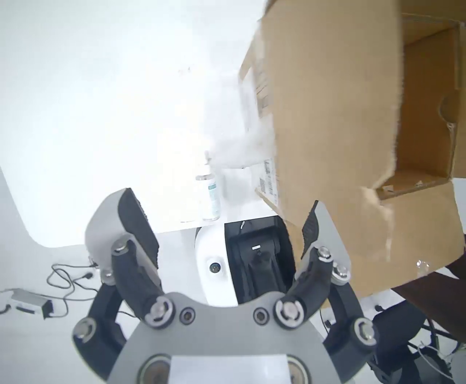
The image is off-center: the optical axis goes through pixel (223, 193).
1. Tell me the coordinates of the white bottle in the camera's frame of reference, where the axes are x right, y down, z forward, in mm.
(-34, 13, 347)
